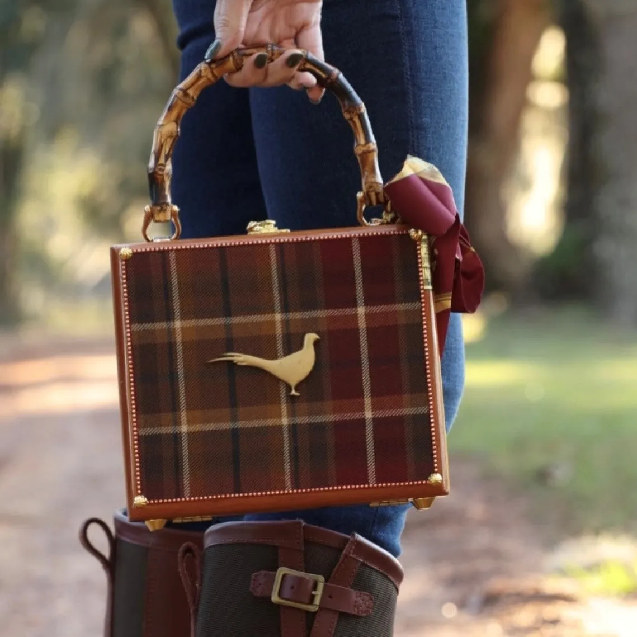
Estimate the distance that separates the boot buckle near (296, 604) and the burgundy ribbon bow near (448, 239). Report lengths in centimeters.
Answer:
Straight line: 29.3 cm.
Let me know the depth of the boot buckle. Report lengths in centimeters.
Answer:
Looks like 121.9 cm.
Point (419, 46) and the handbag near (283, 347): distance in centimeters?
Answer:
~25.0 cm
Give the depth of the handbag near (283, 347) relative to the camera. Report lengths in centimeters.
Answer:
The camera is 116.4 cm from the handbag near (283, 347).
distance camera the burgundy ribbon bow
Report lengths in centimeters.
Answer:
That's 117.3 cm.
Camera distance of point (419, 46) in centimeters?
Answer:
Somewhere near 122.2 cm.
